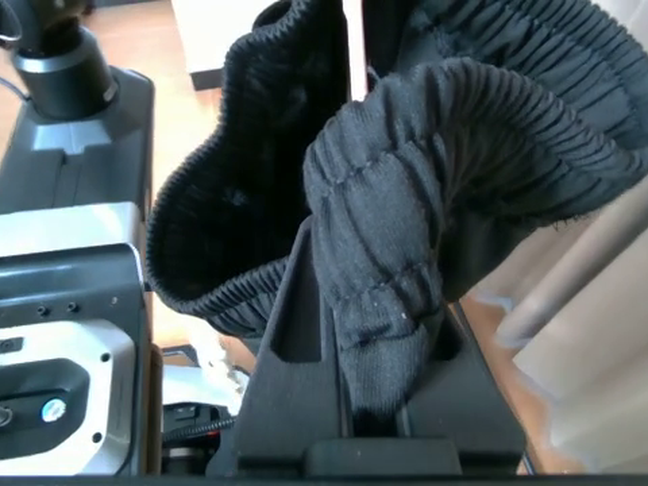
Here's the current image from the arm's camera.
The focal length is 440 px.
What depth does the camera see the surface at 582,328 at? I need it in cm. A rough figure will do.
93 centimeters
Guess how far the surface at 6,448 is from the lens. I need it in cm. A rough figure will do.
31 centimeters
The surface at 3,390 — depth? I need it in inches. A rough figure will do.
13 inches
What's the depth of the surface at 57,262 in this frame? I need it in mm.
392 millimeters
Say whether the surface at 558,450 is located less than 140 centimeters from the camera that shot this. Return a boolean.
true
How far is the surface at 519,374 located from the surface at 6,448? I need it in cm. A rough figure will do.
122 centimeters
